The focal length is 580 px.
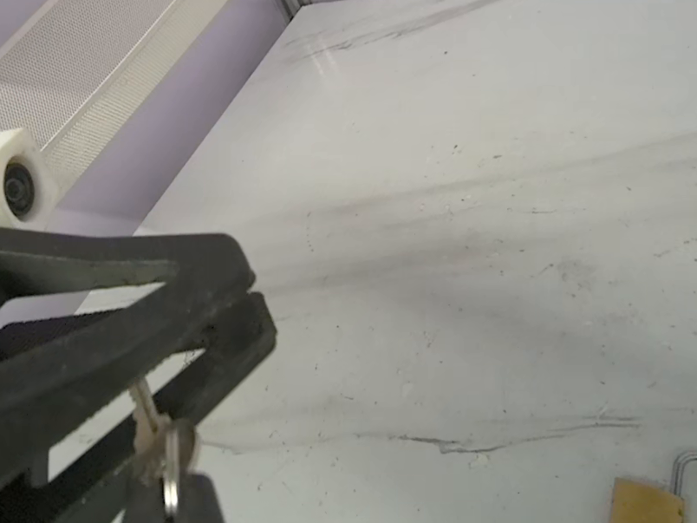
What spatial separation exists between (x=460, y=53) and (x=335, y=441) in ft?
1.188

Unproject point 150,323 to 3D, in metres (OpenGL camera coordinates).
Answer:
(-0.038, -0.012, -0.110)

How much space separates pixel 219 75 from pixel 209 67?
2.0cm

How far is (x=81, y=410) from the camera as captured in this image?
0.103 metres

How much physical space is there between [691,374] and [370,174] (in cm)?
25.0

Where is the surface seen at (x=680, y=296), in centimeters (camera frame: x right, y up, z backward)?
(16.9, -1.3, -39.3)

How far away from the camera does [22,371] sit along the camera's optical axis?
0.315 feet

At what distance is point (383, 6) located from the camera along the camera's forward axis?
2.257 feet

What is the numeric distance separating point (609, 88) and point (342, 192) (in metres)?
0.204

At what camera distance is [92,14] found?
0.531 meters

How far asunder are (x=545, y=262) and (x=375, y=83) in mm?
258

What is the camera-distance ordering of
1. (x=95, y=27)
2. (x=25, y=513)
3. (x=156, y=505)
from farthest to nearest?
(x=95, y=27) > (x=25, y=513) > (x=156, y=505)

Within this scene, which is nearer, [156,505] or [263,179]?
[156,505]

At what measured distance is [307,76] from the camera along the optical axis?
2.183ft

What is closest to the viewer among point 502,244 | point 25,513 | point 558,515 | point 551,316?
point 25,513

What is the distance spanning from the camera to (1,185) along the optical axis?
0.555 ft

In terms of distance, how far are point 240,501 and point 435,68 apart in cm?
39.8

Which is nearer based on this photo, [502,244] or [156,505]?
[156,505]

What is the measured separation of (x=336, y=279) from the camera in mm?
480

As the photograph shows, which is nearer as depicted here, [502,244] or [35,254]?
[35,254]

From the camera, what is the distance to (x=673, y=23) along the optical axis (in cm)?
51.4

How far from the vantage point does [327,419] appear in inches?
16.28

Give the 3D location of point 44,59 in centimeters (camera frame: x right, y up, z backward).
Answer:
(-29.1, 18.3, -50.1)
